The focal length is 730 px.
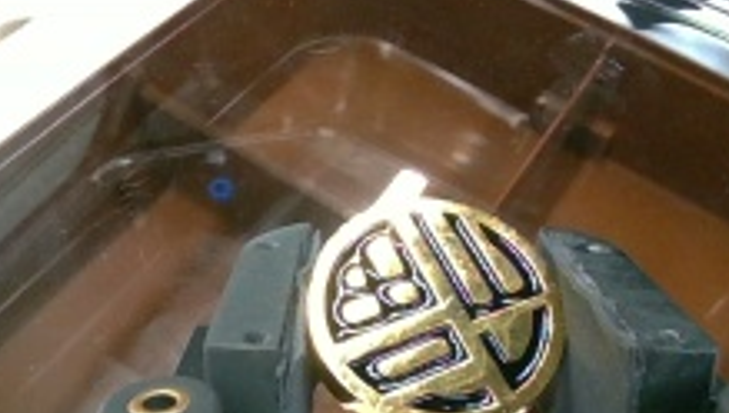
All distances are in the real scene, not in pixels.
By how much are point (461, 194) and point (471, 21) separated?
7.3 centimetres

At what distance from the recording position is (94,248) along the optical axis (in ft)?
0.851

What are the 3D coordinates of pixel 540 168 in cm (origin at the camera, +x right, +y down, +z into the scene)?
(6.8, -1.4, 28.1)

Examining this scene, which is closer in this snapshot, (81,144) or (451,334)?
(451,334)

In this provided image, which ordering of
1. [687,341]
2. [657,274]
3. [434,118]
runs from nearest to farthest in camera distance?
[687,341], [657,274], [434,118]

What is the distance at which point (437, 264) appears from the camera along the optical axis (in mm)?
95

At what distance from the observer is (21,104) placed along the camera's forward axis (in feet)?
0.985

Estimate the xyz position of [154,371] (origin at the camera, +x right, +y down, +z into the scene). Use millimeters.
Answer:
(-69, 54, 235)

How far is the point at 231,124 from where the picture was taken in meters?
0.302

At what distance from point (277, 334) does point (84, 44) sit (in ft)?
0.944

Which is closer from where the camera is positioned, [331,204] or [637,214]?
[331,204]

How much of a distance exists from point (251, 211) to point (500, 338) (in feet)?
0.589

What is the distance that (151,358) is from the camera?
9.38 inches

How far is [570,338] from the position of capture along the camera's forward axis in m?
0.089

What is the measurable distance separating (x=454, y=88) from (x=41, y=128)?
0.177m

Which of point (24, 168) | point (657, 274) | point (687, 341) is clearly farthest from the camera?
point (657, 274)

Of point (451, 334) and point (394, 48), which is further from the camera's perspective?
point (394, 48)

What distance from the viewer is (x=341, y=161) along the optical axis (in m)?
0.298

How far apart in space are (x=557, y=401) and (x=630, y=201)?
22.4 cm

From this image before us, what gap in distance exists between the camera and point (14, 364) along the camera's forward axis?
0.760ft

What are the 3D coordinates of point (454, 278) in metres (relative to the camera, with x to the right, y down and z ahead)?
(0.012, 0.009, 0.093)

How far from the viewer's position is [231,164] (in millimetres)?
244

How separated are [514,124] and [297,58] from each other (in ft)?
0.329
